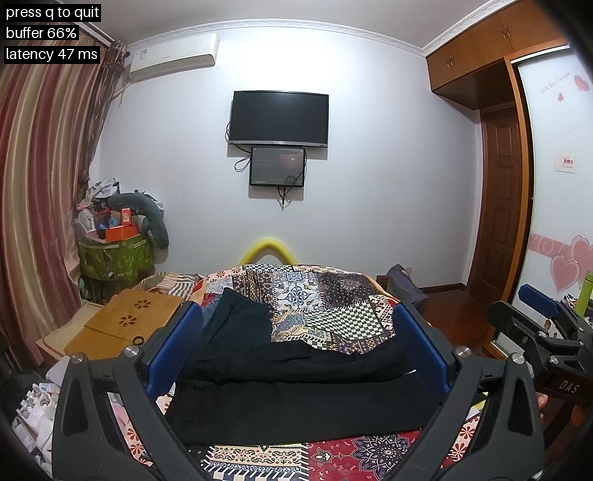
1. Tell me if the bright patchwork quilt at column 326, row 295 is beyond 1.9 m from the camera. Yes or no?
No
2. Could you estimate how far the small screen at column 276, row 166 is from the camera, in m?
1.58 m
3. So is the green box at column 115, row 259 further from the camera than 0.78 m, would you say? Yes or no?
Yes
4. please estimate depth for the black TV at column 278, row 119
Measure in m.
1.51 m
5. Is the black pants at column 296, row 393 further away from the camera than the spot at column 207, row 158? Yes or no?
No
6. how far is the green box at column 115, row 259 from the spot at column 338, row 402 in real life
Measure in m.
1.61 m
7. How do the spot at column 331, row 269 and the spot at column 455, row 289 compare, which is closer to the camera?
The spot at column 331, row 269
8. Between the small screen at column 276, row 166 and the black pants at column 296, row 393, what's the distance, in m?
1.47 m
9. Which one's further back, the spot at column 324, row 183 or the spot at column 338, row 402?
The spot at column 324, row 183
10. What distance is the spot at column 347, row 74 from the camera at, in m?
1.51 m
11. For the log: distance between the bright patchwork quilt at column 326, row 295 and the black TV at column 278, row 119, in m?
1.29 m
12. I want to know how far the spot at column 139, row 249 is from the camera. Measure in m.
1.41 m
